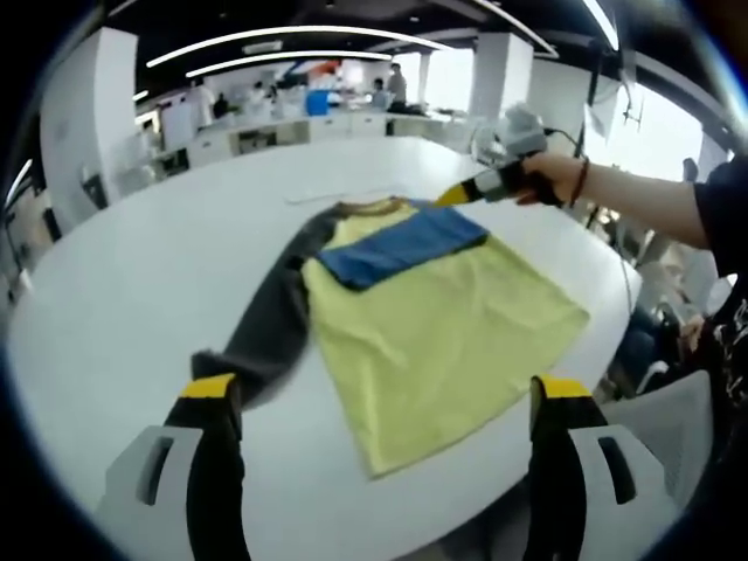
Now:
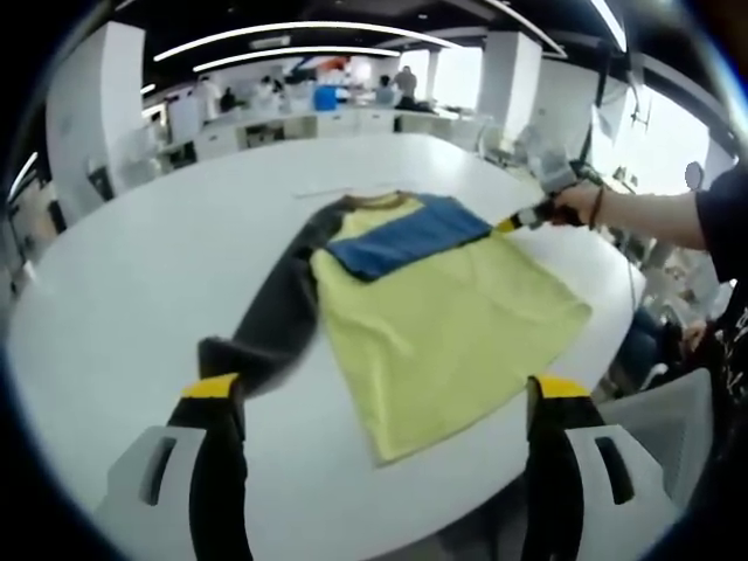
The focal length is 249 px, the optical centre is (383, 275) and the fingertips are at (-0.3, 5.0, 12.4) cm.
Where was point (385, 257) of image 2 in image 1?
[376, 266]
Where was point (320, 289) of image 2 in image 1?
[312, 299]
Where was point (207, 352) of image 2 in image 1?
[200, 366]
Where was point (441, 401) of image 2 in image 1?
[433, 412]
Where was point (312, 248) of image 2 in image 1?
[303, 257]
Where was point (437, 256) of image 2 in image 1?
[430, 264]
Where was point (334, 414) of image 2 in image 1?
[327, 425]
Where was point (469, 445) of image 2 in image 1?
[463, 456]
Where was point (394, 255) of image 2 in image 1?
[386, 263]
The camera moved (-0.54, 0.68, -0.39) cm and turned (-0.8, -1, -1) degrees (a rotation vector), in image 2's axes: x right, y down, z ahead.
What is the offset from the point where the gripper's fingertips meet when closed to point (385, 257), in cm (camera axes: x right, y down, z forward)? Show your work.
Same point in image 1: (376, 266)
Lens distortion: small
Corrected for the turn = (376, 266) rotated by (0.8, 1, 1) degrees = (381, 262)
Parallax in y = 262 − 257 = 5 px, too small to triangulate
Depth ≈ 34.1 cm
Right of the camera = (x − centre x) × depth ÷ focal length = (385 − 383) × 34.1 ÷ 249 = 0.3 cm
Down from the camera = (y − centre y) × depth ÷ focal length = (257 − 275) × 34.1 ÷ 249 = -2.5 cm
Offset = (right, down, depth) − fingertips = (0.3, -2.5, 34.1) − (-0.3, 5.0, 12.4) = (0.6, -7.5, 21.7) cm
Would the fingertips close on that exact spot? no
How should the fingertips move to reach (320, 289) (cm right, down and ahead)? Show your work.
Same point in image 1: (312, 299)
Lens distortion: small
Corrected for the turn = (312, 299) rotated by (0.8, 1, 1) degrees = (316, 294)
Parallax in y = 294 − 289 = 5 px, too small to triangulate
Depth ≈ 28.6 cm
Right of the camera ≈ -7.4 cm
Down from the camera ≈ 1.6 cm
Offset = (right, down, depth) − fingertips = (-7.4, 1.6, 28.6) − (-0.3, 5.0, 12.4) = (-7.1, -3.4, 16.2) cm
Would the fingertips close on that exact spot? no
